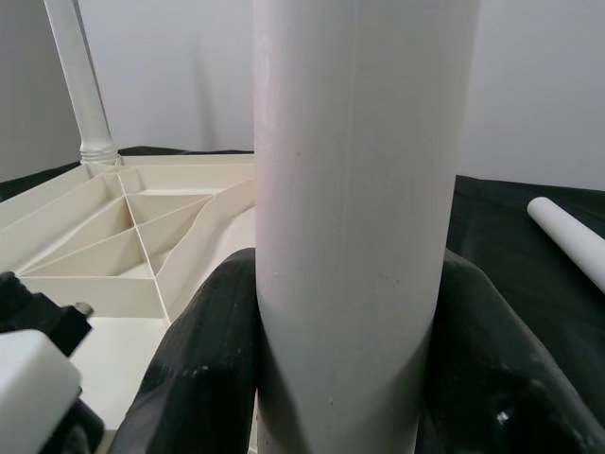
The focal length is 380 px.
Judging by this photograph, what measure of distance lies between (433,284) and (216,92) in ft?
2.097

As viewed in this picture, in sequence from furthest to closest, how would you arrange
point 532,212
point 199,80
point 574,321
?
point 199,80
point 532,212
point 574,321

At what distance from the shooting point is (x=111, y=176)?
21.19 inches

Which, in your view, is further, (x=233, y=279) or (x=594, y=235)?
(x=594, y=235)

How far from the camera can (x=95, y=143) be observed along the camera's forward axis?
524 mm

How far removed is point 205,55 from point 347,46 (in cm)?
64.6

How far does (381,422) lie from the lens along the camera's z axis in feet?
0.219

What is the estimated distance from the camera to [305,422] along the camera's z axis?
0.067m

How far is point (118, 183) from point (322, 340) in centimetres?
55.9

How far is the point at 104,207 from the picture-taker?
50.1cm

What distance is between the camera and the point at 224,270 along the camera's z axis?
71 mm

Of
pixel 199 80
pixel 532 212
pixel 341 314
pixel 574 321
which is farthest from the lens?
pixel 199 80

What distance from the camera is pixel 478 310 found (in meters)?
0.061

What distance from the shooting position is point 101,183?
530mm

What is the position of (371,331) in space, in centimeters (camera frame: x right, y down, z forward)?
(1.1, 1.7, 6.1)

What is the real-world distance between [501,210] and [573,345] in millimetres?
279

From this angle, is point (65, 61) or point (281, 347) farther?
point (65, 61)

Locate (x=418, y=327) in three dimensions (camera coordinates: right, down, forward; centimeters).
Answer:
(1.9, 1.7, 6.3)

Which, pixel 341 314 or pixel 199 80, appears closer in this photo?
pixel 341 314

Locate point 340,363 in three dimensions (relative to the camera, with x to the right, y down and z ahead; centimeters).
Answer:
(0.6, 2.3, 6.2)

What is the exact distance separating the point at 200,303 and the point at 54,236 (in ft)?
1.495

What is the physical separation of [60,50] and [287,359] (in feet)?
1.852

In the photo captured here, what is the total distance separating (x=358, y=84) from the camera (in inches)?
2.15
